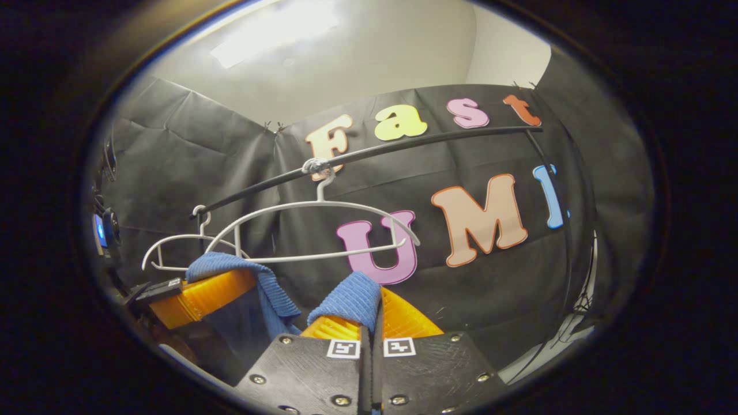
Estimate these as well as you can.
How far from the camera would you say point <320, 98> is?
It's roughly 40.8 inches from the lens.

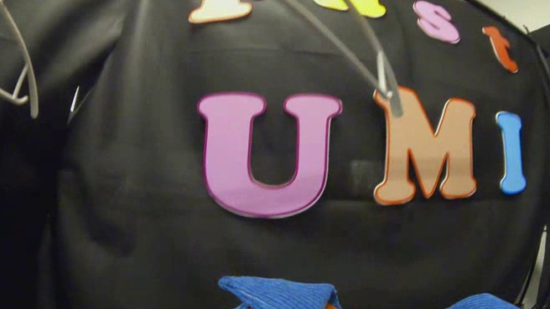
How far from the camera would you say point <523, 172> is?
It's roughly 24.1 inches from the lens.

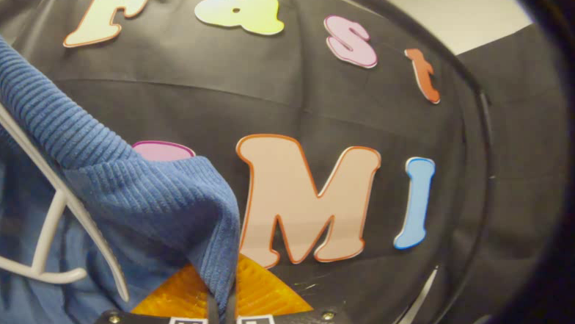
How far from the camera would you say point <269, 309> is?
It's roughly 3.1 inches from the lens.

